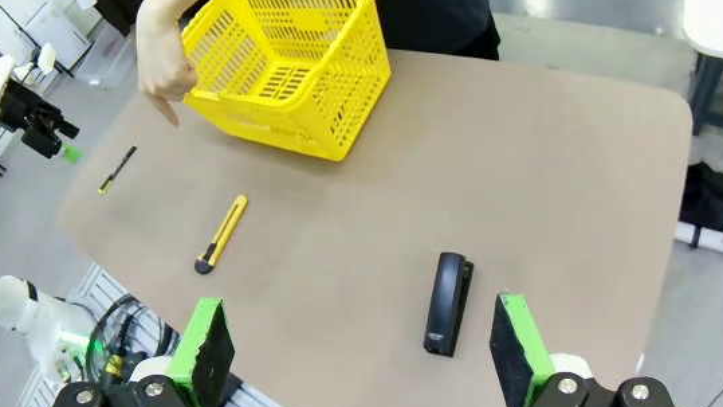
Prompt: Give an estimate of the overall length of the black stapler.
Response: Around 11.5 cm.

Prompt: Between the black stapler and the yellow basket, what's closest to the camera?
Response: The black stapler.

Prompt: Give me the depth of the yellow-and-black utility knife.
Response: Around 76.4 cm.

